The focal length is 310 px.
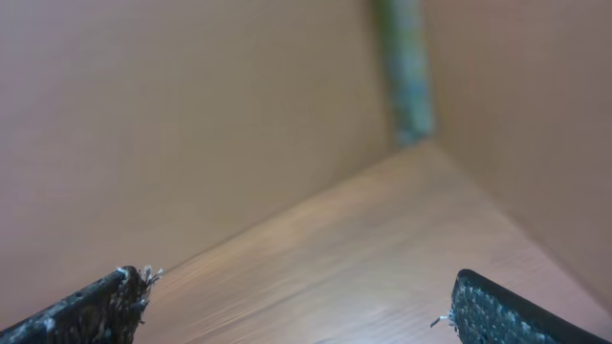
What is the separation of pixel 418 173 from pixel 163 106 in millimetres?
445

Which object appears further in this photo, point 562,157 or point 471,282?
point 562,157

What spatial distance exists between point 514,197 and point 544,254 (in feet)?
0.277

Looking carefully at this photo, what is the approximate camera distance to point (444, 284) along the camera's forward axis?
1.456 ft

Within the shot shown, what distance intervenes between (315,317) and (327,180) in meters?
0.252

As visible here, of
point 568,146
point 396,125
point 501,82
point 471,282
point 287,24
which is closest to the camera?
point 471,282

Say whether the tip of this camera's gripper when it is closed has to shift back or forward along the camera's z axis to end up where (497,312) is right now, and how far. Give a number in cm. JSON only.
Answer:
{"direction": "back", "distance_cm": 2.1}

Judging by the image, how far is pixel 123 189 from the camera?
0.494 meters

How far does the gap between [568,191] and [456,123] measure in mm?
195

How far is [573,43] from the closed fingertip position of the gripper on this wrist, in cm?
29.9

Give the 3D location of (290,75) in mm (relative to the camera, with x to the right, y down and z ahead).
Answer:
(-19, -138, 453)

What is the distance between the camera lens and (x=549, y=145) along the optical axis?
32.6cm

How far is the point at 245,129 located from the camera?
0.489 m

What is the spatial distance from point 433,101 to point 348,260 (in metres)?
0.310

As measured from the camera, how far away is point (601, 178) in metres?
0.286

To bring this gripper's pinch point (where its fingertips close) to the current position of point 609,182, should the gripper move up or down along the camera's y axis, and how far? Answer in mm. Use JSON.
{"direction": "up", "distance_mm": 24}

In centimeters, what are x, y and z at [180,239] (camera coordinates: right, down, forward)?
(-23.9, 13.4, 60.1)

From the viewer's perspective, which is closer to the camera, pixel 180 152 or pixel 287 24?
pixel 287 24

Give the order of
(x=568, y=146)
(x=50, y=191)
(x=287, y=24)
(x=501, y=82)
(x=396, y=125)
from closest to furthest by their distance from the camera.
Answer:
(x=568, y=146) < (x=501, y=82) < (x=287, y=24) < (x=50, y=191) < (x=396, y=125)

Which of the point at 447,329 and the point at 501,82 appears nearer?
the point at 501,82

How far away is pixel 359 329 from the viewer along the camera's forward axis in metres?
0.449

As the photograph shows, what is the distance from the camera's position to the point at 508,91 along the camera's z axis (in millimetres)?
345

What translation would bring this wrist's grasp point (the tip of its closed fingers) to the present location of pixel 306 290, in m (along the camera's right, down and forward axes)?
(0.006, 0.166, 0.421)

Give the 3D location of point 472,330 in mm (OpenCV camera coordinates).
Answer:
(46, 44, 84)

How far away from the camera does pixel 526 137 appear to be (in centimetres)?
35.5

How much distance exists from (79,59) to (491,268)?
597 mm

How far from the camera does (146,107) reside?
420 millimetres
